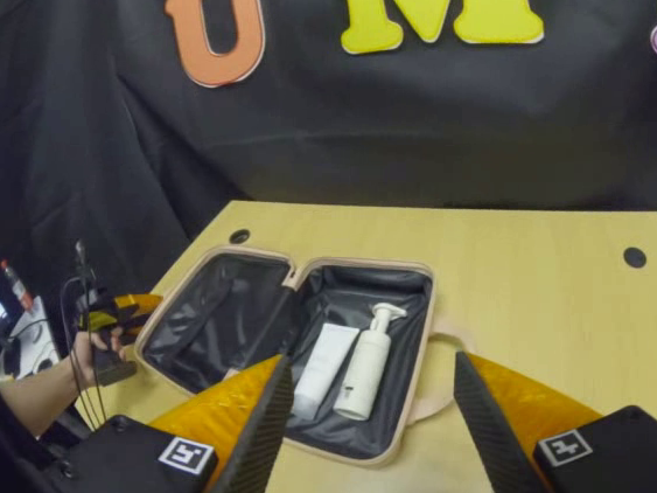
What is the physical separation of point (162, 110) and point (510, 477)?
0.949m

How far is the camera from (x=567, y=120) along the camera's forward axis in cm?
57.4

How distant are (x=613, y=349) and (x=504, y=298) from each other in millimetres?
208

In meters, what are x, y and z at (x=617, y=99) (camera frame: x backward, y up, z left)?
(-0.501, 0.298, -0.522)

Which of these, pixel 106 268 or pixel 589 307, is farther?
pixel 106 268

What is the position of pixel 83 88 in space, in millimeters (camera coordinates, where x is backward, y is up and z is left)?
(-684, 402, 582)

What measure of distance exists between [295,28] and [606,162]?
69.9cm

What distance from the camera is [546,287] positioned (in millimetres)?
557

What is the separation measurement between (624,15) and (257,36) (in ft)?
2.339

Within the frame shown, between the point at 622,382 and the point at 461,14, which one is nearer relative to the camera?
the point at 622,382

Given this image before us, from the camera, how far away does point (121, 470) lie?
0.066 meters

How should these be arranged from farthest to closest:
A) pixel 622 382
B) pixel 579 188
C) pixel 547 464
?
pixel 579 188, pixel 622 382, pixel 547 464

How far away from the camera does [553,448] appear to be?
7.0 centimetres

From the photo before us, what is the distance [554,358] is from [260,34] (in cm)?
85.3

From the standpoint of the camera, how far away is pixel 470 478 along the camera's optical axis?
0.354 metres

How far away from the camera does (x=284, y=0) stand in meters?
0.616

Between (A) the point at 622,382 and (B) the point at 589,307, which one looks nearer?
(A) the point at 622,382

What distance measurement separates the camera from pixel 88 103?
71.0cm

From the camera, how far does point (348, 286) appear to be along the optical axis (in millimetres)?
638

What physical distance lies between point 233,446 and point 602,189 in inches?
32.86

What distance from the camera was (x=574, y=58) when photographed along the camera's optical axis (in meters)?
0.485

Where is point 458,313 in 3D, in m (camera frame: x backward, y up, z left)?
(-0.569, -0.120, -0.201)

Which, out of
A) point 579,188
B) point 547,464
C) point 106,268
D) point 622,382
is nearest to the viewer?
point 547,464
